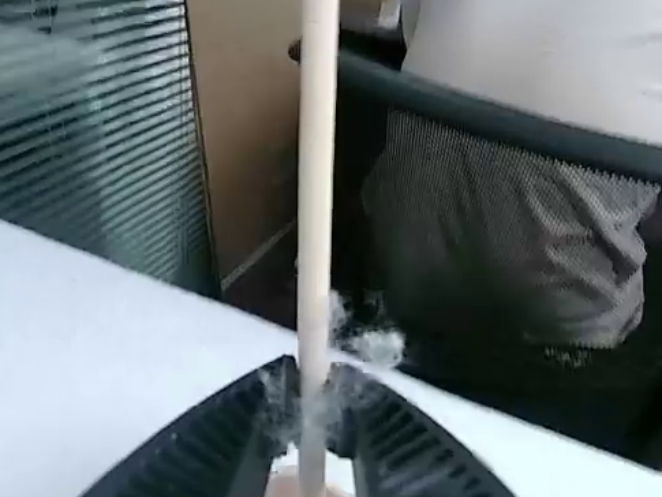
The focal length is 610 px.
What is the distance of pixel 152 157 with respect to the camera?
111.1 centimetres

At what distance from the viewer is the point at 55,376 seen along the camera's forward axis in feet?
1.320

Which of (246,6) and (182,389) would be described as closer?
(182,389)

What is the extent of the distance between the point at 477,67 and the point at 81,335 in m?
0.531

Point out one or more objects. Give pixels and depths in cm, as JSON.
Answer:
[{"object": "wooden chopstick", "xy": [320, 150], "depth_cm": 11.8}]

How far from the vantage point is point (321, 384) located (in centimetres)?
12.8

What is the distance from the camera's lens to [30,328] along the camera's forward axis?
1.423 ft

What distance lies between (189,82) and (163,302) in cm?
73.6

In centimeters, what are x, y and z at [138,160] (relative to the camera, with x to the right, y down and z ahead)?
(-33.6, -15.3, 108.6)

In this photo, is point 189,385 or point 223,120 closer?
point 189,385

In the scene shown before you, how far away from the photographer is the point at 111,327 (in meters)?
0.447

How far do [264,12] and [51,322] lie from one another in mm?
886

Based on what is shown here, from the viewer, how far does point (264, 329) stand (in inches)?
18.33

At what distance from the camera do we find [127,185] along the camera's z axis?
1085 millimetres

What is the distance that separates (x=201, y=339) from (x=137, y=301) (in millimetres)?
66

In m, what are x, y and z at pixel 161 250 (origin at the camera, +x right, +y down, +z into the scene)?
(-0.331, 0.004, 1.206)

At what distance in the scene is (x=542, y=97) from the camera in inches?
27.31

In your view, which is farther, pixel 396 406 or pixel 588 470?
pixel 588 470
